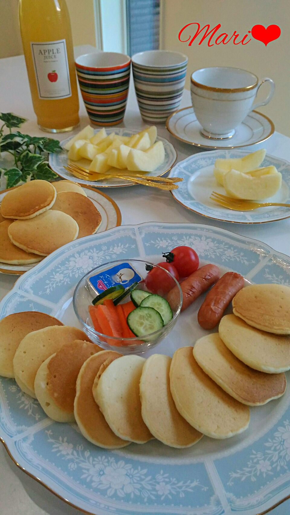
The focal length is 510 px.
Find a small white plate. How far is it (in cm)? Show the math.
Position in the image: (109, 182)
Opposite edges: (50, 167), (176, 156)
Size in the image = sqrt((176 - 50)**2 + (167 - 156)**2) = 126 px
True size ~ 16.0 cm
Distance = focal length * true size / size in the image = 510 * 16.0 / 126 = 64.8 cm
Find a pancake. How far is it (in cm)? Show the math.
Position in the image: (91, 408)
Opposite edges: (90, 358), (99, 446)
Size in the image = sqrt((99 - 90)**2 + (446 - 358)**2) = 88 px
True size ~ 6.9 cm
Distance = focal length * true size / size in the image = 510 * 6.9 / 88 = 40.0 cm
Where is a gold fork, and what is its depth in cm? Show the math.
Position in the image: (123, 175)
Opposite edges: (64, 167), (181, 179)
Size in the image = sqrt((181 - 64)**2 + (179 - 167)**2) = 118 px
True size ~ 14.2 cm
Distance = focal length * true size / size in the image = 510 * 14.2 / 118 = 61.4 cm
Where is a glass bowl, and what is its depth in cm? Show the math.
Position in the image: (122, 342)
Opposite edges: (74, 295), (175, 324)
Size in the image = sqrt((175 - 74)**2 + (324 - 295)**2) = 105 px
True size ~ 9.4 cm
Distance = focal length * true size / size in the image = 510 * 9.4 / 105 = 45.7 cm
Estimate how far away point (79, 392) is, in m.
0.398
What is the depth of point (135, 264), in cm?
51.8
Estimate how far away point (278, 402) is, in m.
0.420
